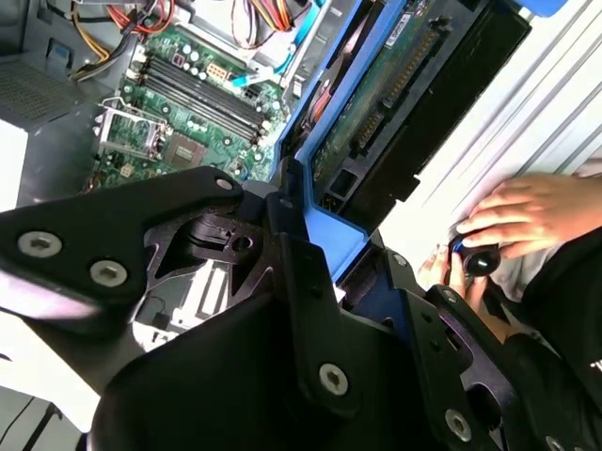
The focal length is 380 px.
Prompt: How do the spot at pixel x=66, y=179 and the spot at pixel x=104, y=353 compare, which is closer to the camera? Reply in plain English.
Response: Looks like the spot at pixel x=104, y=353.

Prompt: How do the spot at pixel x=369, y=84 and the spot at pixel x=212, y=233 compare, which is closer to the camera? Reply in plain English.
Response: Looks like the spot at pixel x=212, y=233.

Prompt: How do the spot at pixel x=279, y=191 and the spot at pixel x=213, y=54 compare, which is closer to the camera? Reply in plain English.
Response: Looks like the spot at pixel x=279, y=191.

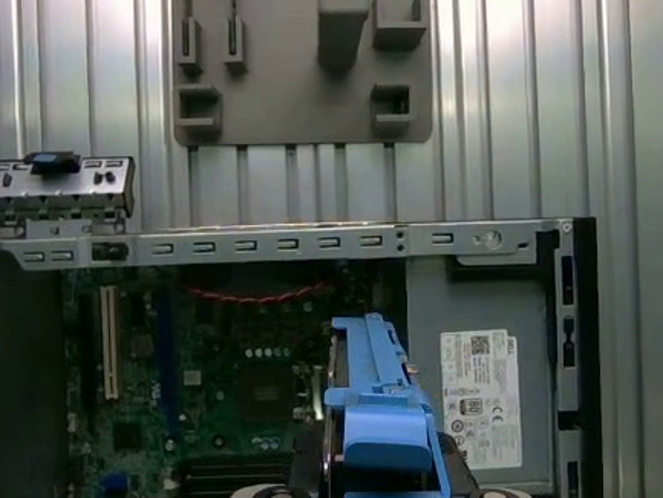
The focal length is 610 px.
Prompt: How do the spot at pixel x=636, y=354 and the spot at pixel x=348, y=9 compare, which is closer to the camera? Reply in plain English.
Response: Looks like the spot at pixel x=348, y=9.

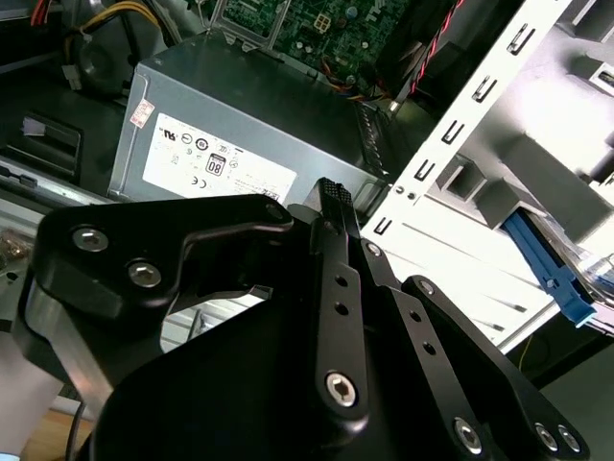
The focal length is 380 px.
Prompt: How do the spot at pixel x=156, y=194 and the spot at pixel x=350, y=353 compare, which is closer to the camera? Reply in plain English.
Response: Looks like the spot at pixel x=350, y=353.

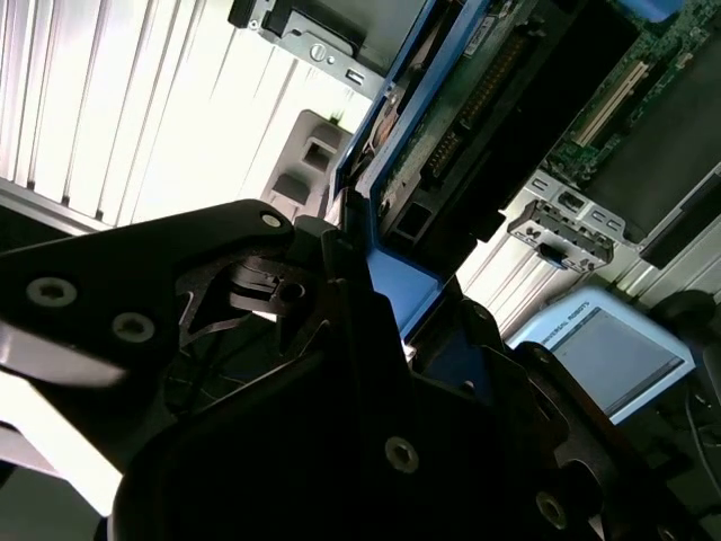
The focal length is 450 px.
Prompt: How do the spot at pixel x=667, y=24 and the spot at pixel x=47, y=218 compare, which is closer to the camera? Reply in plain English.
Response: Looks like the spot at pixel x=667, y=24.

